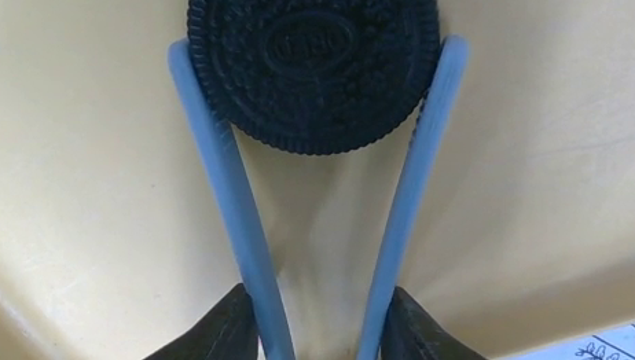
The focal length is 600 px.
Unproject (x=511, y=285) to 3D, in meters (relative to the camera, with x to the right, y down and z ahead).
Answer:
(0.048, 0.026, 0.144)

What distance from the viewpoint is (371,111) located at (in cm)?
11.4

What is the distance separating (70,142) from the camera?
136 millimetres

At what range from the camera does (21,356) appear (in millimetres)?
163

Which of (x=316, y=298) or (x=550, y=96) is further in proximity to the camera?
(x=316, y=298)

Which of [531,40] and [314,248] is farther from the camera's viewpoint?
[314,248]

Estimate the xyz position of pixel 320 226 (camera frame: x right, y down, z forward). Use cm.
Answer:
(0.1, 1.1, 14.0)

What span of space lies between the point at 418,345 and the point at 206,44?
0.214 ft

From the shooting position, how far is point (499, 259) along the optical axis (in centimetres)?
14.1

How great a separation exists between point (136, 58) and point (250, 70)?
0.030 metres

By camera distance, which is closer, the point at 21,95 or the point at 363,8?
the point at 363,8

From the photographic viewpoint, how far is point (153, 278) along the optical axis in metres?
0.153

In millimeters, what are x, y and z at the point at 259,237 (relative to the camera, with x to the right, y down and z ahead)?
(-13, 13, 131)

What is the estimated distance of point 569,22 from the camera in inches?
4.54

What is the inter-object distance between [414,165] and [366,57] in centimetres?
2.5

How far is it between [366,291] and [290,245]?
2.3 cm

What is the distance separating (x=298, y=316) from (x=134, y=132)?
0.204 feet

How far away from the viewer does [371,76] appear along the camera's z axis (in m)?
0.110

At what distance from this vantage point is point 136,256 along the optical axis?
5.91 inches

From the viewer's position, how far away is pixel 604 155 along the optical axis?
12.7 cm

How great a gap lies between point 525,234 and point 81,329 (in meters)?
0.121
